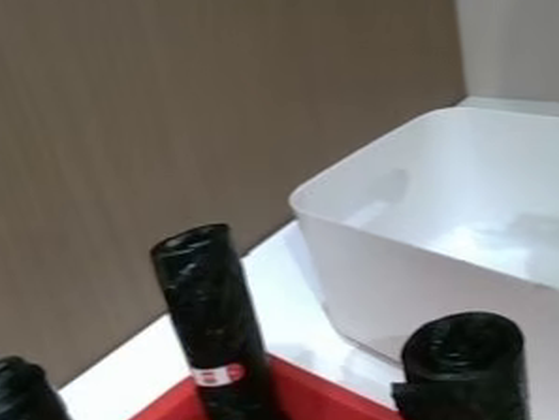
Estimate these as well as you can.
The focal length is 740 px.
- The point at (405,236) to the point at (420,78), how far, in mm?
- Around 314 millimeters
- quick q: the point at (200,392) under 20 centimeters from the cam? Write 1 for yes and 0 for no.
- 0
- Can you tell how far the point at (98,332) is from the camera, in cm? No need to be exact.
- Around 61 centimeters
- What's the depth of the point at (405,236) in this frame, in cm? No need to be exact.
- Around 62 centimeters
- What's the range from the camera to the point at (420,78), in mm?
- Around 872 millimeters
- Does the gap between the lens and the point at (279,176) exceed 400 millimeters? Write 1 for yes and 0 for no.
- 1
